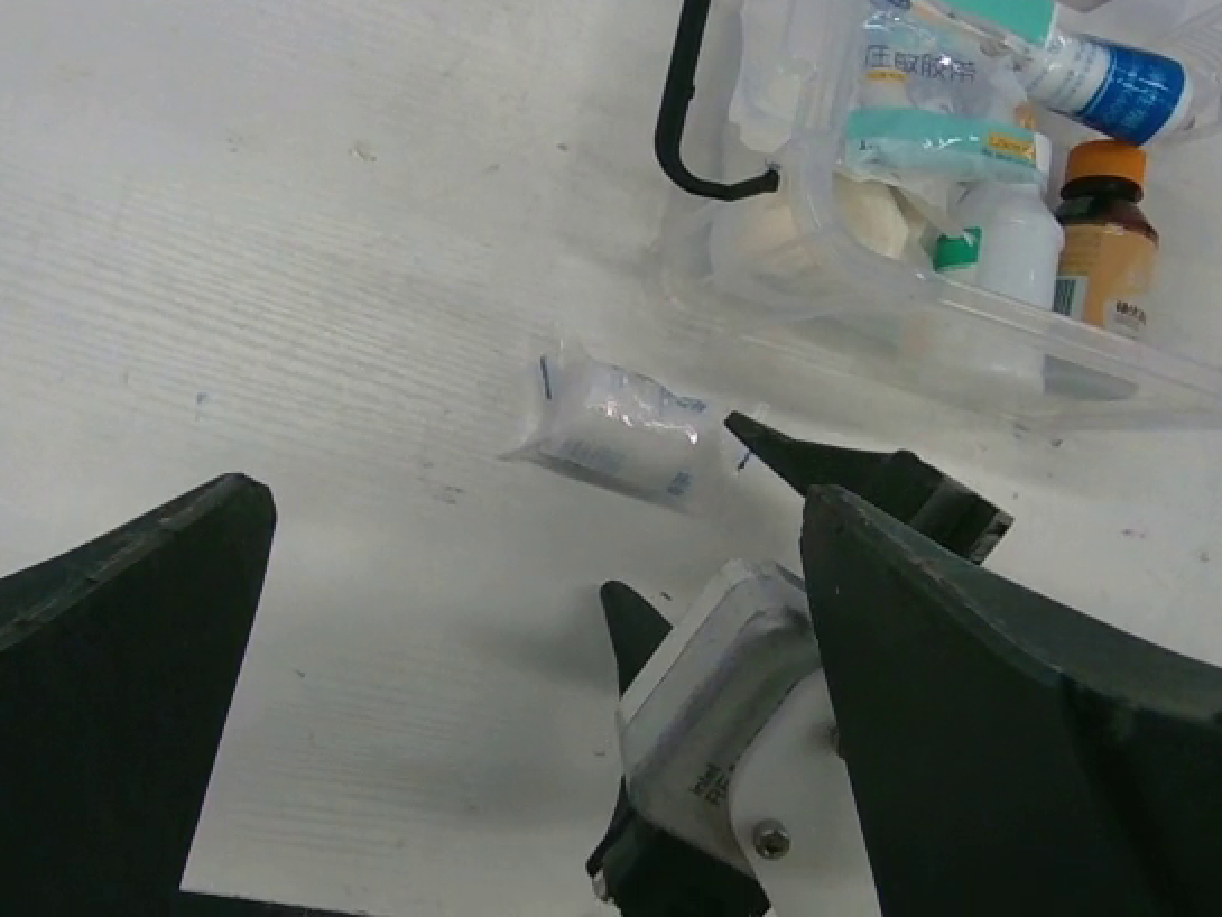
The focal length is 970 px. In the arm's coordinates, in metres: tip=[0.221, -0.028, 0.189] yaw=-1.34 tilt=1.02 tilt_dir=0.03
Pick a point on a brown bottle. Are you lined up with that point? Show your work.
Brown bottle: at (1106, 261)
Going straight down, the gripper lands at: (384, 492)
Offset right in the image ≈ 0.264 m
Offset up in the image ≈ 0.090 m
Image right, in the arm's axes = (cos(yaw), sin(yaw)) = (cos(-1.34), sin(-1.34)) = (0.229, -0.973)
Image up, in the arm's axes = (-sin(yaw), cos(yaw)) = (0.973, 0.229)
Move = offset right * image right + offset up * image up = 0.264 * (0.229, -0.973) + 0.090 * (0.973, 0.229) = (0.148, -0.236) m
New position = tip + move = (0.221, -0.028) + (0.148, -0.236) = (0.369, -0.264) m
Distance to move = sqrt(0.148^2 + (-0.236)^2) = 0.279 m
Lined up (within 0.02 m)? 0.279 >= 0.02, so no
